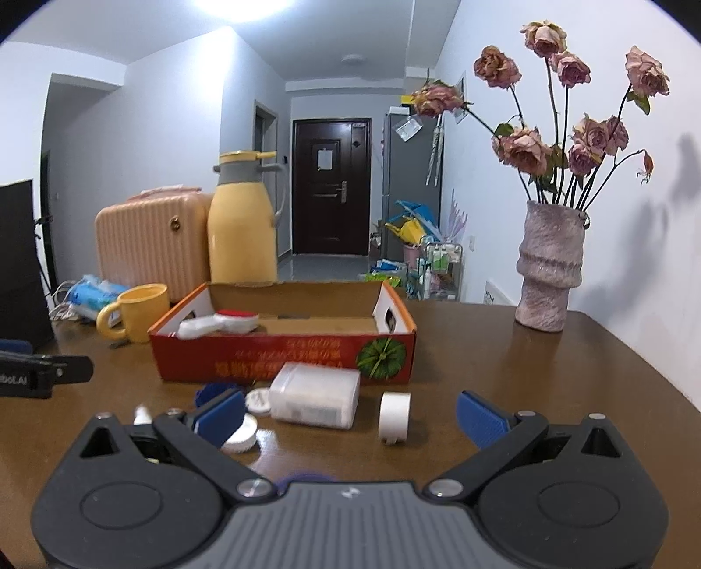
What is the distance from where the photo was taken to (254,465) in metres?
0.263

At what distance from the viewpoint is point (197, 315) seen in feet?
1.651

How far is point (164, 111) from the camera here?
7.580 ft

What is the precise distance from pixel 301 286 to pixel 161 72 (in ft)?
11.169

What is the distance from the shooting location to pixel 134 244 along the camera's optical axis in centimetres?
58.0

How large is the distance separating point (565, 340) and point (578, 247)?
175mm

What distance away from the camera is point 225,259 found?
23.17 inches

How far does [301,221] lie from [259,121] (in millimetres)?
1702

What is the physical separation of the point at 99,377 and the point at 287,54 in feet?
13.261

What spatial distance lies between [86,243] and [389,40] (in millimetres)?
4115

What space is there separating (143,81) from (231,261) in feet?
11.244

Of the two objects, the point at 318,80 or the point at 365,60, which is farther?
the point at 318,80

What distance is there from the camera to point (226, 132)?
99.52 inches

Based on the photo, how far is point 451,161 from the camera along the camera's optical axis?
2406mm

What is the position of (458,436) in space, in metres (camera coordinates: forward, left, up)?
(0.305, -0.108, -0.123)

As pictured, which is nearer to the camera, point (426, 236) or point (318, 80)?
point (426, 236)

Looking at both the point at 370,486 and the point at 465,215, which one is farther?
the point at 465,215

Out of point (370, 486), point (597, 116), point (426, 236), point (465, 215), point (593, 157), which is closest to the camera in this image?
point (370, 486)

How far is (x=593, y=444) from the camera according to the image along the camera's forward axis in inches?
2.72

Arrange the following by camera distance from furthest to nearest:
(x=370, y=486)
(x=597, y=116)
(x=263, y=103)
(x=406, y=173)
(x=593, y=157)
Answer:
(x=263, y=103)
(x=406, y=173)
(x=597, y=116)
(x=593, y=157)
(x=370, y=486)

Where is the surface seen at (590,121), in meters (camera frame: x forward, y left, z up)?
(0.327, -0.362, 0.297)

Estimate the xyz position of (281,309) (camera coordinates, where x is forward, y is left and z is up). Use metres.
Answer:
(0.584, 0.128, 0.012)

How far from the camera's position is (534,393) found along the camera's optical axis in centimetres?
37.0
